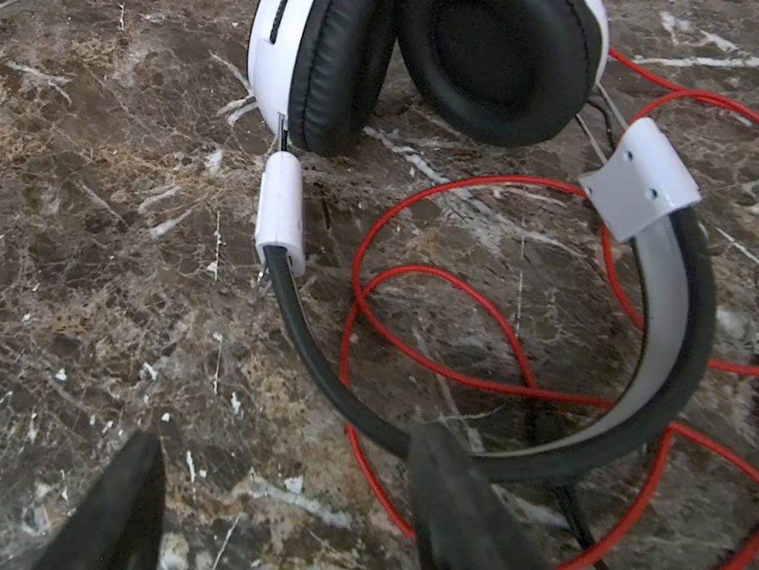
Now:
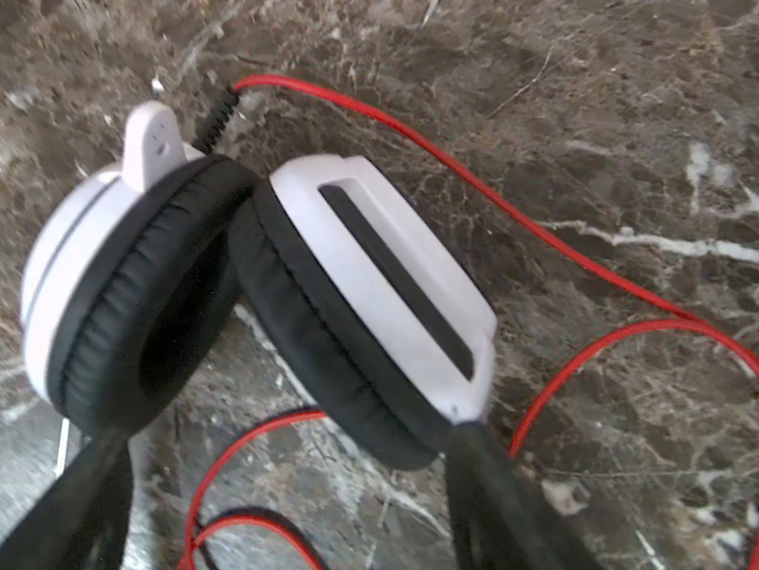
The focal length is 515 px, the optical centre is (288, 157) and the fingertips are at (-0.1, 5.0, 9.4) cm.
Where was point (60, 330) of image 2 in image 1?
[312, 11]
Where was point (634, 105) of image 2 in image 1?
out of view
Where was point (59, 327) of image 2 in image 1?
[311, 8]
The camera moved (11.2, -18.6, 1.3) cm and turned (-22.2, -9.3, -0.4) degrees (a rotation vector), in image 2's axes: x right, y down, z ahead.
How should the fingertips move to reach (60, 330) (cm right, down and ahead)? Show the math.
Same point in image 1: (312, 11)
Lens distortion: small
Corrected for the turn = (312, 11) rotated by (22.2, 9.3, 0.4) degrees = (416, -253)
Disparity in y = -253 − 330 = -583 px
Pixels from centre = -253 − 157 = -410 px
Depth = (focal length × move down − pixels from centre × move ahead) ÷ disparity = (515 × (-18.6) − (-410) × 1.3) ÷ (-583) = (-9579 − (-533)) ÷ (-583) = -9046 ÷ (-583) = 15.5 cm
Right of the camera ≈ -6.9 cm
Down from the camera ≈ 4.9 cm
Offset = (right, down, depth) − fingertips = (-6.9, 4.9, 15.5) − (-0.1, 5.0, 9.4) = (-6.8, -0.1, 6.1) cm
Between the fingers? no
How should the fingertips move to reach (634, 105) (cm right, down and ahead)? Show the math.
Same point in image 1: out of view, so can't triangulate
Depth ≈ 21.9 cm
Right of the camera = (x − centre x) × depth ÷ focal length = (634 − 288) × 21.9 ÷ 515 = 14.7 cm
Down from the camera = (y − centre y) × depth ÷ focal length = (105 − 157) × 21.9 ÷ 515 = -2.2 cm
Offset = (right, down, depth) − fingertips = (14.7, -2.2, 21.9) − (-0.1, 5.0, 9.4) = (14.8, -7.2, 12.5) cm
Between the fingers? no
